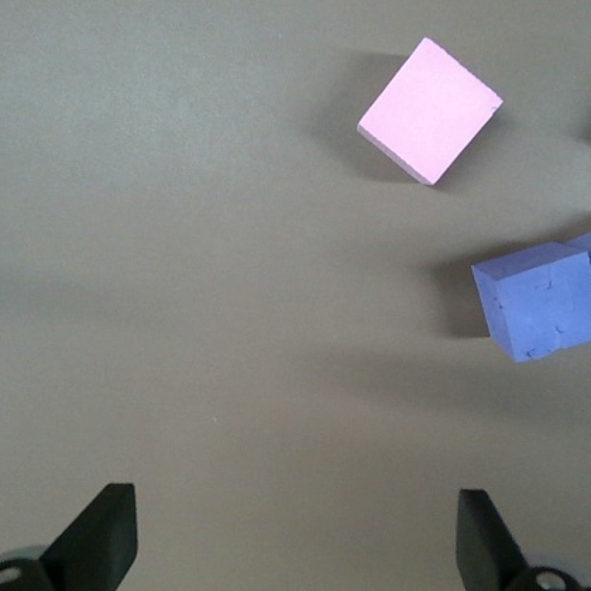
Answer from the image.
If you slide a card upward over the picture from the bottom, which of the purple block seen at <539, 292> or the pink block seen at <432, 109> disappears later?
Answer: The pink block
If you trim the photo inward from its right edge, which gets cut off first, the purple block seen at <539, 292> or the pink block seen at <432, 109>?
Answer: The purple block
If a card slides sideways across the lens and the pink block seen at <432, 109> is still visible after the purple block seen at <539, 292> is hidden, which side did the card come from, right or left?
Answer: Right
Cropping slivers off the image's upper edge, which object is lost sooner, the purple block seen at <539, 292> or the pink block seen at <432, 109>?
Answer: The pink block
